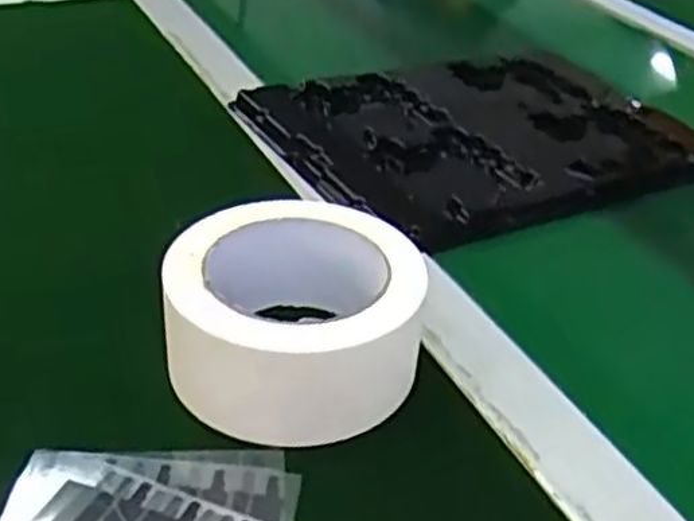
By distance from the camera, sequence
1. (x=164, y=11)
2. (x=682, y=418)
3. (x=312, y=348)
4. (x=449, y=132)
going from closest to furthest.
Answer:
(x=312, y=348) < (x=682, y=418) < (x=449, y=132) < (x=164, y=11)

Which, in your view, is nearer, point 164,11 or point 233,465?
point 233,465

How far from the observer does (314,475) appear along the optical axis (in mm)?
362

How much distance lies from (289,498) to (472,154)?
33.8cm

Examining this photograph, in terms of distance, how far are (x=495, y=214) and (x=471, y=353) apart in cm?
14.8

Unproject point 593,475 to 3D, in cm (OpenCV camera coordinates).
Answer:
(10.3, 9.0, 36.0)

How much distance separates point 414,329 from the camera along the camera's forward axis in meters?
0.384

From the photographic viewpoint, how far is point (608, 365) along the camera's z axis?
546 mm

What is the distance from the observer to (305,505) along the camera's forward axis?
347 millimetres

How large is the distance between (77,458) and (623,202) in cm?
37.6

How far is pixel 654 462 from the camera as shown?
534mm

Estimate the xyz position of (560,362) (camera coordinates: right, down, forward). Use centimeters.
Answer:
(13.3, 6.4, 54.4)

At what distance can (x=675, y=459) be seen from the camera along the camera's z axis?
53.1cm

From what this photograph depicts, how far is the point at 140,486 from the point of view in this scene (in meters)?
0.350

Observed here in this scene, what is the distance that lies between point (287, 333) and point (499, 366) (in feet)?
0.346

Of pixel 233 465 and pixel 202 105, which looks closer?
pixel 233 465

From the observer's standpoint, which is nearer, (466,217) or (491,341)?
(491,341)

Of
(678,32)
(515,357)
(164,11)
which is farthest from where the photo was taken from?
(164,11)

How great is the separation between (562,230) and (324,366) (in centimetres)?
25.5

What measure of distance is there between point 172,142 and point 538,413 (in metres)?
0.394

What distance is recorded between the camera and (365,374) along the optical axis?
368 millimetres

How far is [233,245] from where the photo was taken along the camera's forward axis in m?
0.426

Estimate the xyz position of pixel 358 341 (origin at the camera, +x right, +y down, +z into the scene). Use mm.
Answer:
(5, 33, 359)
